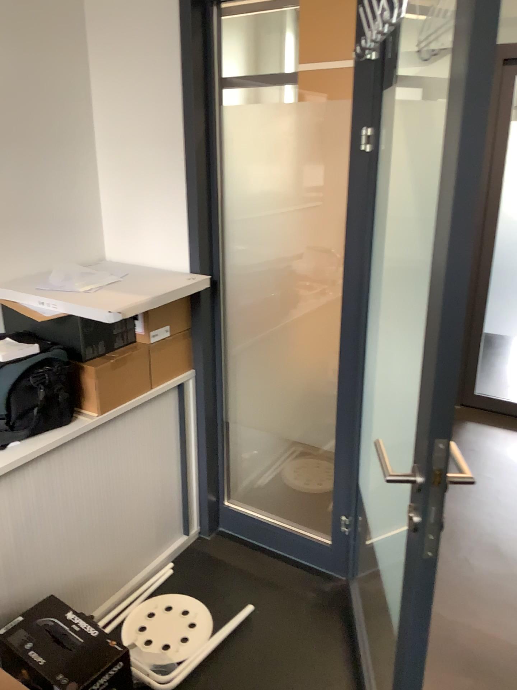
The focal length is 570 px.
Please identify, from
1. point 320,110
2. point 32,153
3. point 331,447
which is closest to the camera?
point 320,110

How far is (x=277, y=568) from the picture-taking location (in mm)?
2271

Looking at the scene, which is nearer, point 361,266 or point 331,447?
point 361,266

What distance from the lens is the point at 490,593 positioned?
2.14 m

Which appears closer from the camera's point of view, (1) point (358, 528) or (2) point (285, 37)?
(1) point (358, 528)

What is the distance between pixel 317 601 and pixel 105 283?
4.60ft

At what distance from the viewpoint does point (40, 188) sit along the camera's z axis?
2.03m

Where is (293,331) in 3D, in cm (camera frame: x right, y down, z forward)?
(14, -2, 212)

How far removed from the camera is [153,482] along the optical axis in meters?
2.20

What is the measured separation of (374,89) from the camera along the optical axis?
65.4 inches

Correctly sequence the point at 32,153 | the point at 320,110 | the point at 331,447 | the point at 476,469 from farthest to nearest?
the point at 476,469 > the point at 331,447 > the point at 32,153 > the point at 320,110

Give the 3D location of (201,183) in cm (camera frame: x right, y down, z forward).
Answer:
(-20, -55, 203)

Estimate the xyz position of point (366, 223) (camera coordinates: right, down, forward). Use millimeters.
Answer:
(342, -357, 1779)

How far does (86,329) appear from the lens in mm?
1849

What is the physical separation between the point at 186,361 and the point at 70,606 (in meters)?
0.93

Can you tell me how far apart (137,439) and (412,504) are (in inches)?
48.6

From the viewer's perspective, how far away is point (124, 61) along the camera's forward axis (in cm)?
206

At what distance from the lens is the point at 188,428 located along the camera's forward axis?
2.30 metres

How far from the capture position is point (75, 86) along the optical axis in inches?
82.2

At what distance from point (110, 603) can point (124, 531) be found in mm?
250

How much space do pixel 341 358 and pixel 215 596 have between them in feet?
3.32

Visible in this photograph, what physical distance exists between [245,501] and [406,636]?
1597mm
